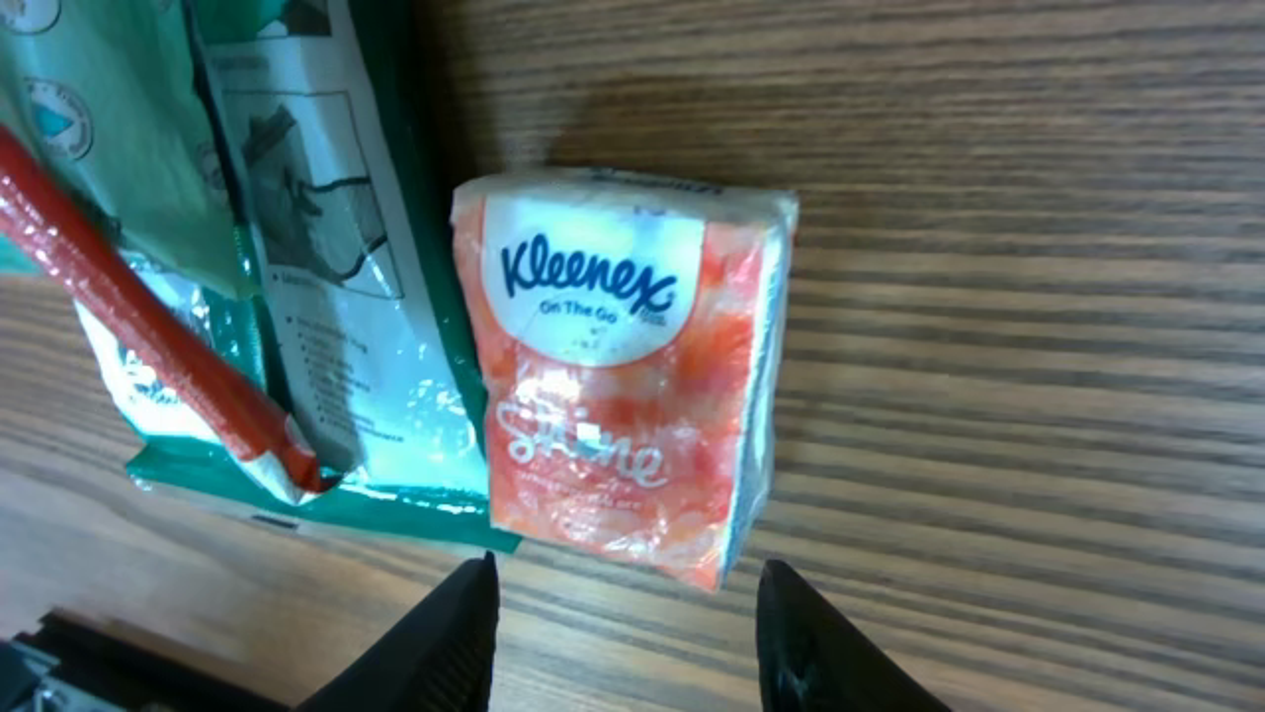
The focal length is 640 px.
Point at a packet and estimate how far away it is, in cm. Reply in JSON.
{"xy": [621, 266], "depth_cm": 9.6}
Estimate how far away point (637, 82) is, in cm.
11.1
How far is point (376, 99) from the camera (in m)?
0.114
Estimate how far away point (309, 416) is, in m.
0.169
